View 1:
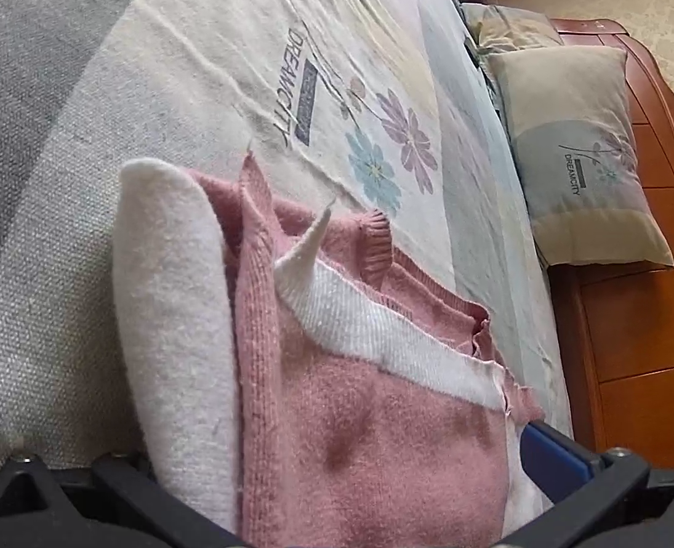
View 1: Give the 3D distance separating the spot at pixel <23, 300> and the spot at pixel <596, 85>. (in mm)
1145 millimeters

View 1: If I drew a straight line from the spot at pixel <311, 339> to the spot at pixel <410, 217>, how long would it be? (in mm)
203 millimeters

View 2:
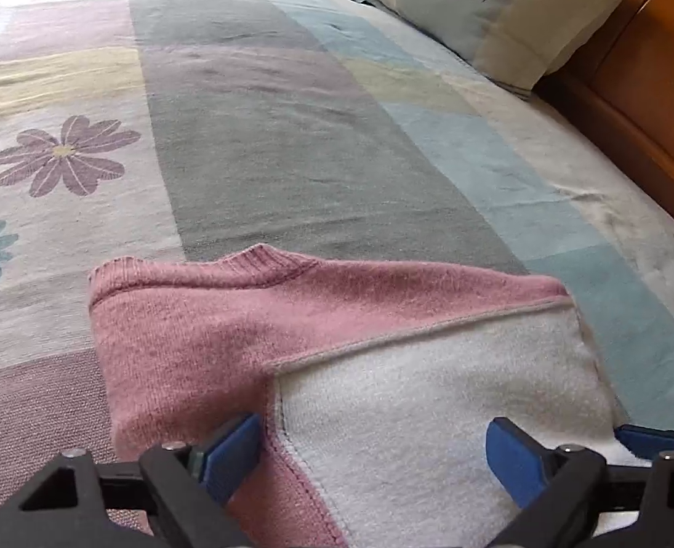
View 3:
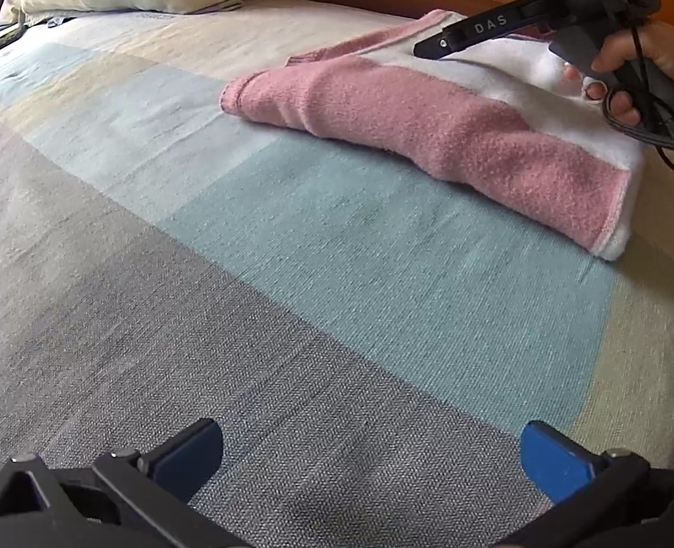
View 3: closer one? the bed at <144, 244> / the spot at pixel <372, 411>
the spot at pixel <372, 411>

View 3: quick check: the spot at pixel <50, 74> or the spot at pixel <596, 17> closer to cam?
the spot at pixel <596, 17>

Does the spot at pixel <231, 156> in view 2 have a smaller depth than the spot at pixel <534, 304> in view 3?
no

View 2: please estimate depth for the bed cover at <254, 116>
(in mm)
359 millimeters

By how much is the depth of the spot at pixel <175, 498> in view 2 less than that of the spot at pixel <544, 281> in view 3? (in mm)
144 millimeters

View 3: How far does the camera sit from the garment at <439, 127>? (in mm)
244 millimeters

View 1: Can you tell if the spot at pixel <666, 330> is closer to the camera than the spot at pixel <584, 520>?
no

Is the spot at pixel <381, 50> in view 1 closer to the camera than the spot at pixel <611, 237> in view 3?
no

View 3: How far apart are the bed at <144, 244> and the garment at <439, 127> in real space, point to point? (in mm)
174 millimeters

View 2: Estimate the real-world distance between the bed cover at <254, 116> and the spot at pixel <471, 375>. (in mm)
278 millimeters

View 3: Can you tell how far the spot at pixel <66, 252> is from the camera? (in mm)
232 millimeters

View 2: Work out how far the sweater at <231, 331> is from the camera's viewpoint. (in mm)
159 millimeters

